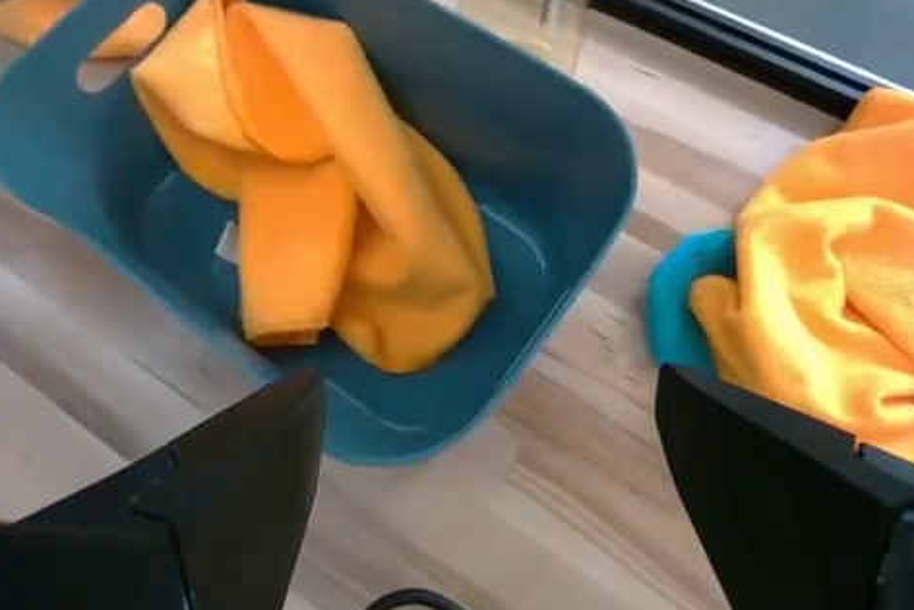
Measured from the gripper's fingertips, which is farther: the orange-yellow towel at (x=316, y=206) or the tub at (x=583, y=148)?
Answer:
the orange-yellow towel
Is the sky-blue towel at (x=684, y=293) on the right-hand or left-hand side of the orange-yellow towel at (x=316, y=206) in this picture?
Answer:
right
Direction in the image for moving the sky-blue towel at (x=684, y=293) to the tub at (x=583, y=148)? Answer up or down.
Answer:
up
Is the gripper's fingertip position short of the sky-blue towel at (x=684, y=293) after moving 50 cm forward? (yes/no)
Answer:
no
